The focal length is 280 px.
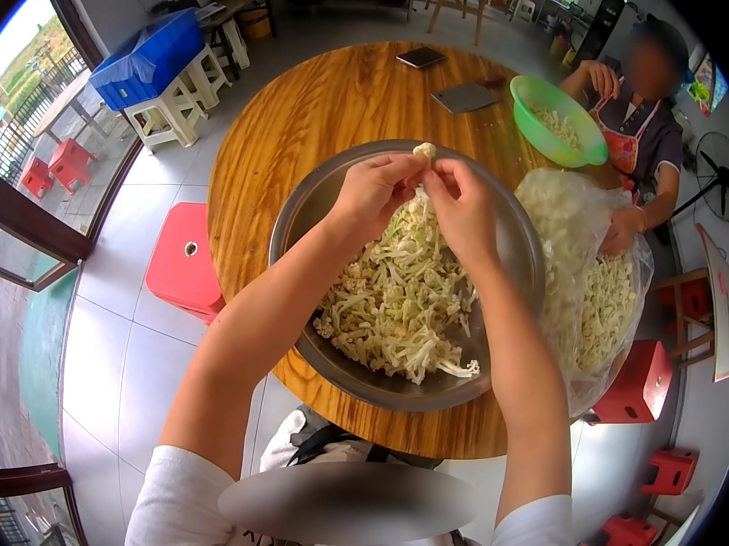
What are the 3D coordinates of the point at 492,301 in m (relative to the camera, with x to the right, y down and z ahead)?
(0.128, 0.027, 0.256)

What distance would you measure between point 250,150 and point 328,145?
0.16 meters

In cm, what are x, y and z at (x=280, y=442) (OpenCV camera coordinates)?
(-15.6, 32.2, 44.2)

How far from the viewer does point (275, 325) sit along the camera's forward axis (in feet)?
0.82

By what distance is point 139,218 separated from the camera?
116.6 centimetres

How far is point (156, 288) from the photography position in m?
1.05

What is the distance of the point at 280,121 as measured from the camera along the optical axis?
518mm

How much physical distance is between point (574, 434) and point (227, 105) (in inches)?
116.13

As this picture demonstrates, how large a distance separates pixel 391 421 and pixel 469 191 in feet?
1.04

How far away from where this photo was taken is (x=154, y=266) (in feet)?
3.62

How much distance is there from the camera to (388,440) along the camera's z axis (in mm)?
349

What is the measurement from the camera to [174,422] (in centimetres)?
17.9

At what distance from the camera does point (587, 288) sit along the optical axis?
39.1 centimetres

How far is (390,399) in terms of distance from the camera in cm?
27.3

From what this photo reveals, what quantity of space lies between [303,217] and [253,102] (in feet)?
1.44

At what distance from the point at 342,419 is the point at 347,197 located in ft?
0.97

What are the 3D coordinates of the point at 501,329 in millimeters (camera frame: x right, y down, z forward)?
(139, 56, 254)

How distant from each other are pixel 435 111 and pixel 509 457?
0.66 meters
